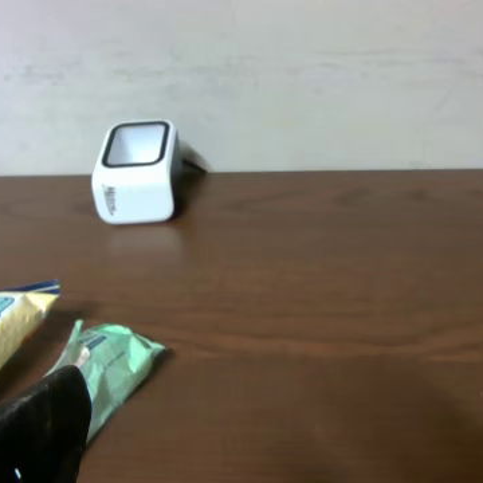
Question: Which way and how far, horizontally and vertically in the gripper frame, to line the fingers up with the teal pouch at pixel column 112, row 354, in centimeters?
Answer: 12.6 cm left; 11.8 cm down.

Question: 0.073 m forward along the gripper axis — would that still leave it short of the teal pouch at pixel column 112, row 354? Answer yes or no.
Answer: Yes.

